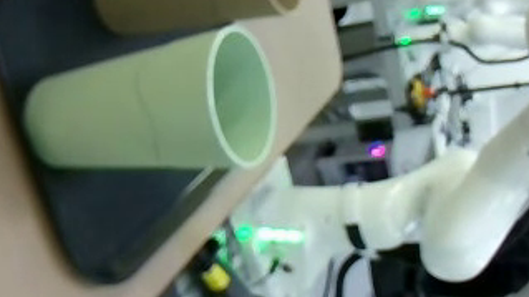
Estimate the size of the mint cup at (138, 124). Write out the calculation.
Actual span ≈ 17.1 cm
Endpoints: (37, 153), (272, 87)
Span in pixels = sqrt((272 - 37)^2 + (153 - 87)^2) = 244 px
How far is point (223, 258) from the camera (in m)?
0.860
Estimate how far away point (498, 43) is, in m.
2.147
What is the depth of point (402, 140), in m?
2.777
